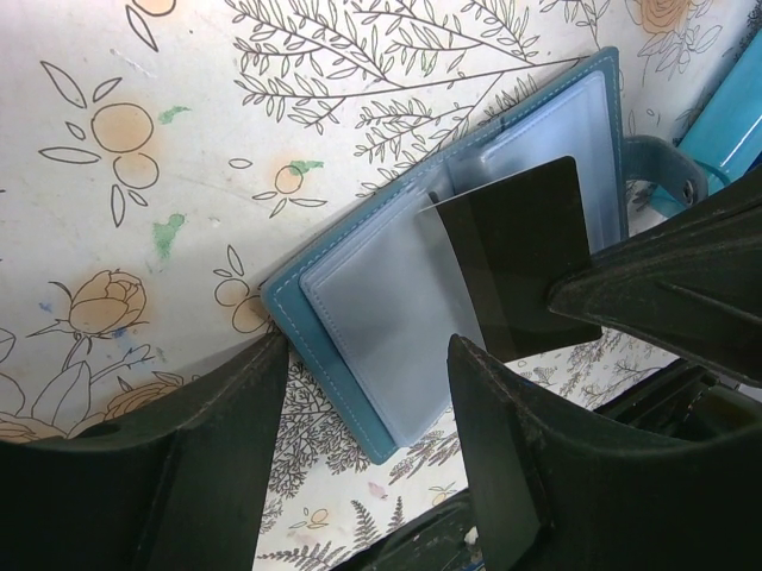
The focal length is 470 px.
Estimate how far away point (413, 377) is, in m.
0.177
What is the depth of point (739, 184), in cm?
15.7
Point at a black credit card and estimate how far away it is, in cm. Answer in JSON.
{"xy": [514, 256], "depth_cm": 16.6}
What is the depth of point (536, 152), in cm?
16.4
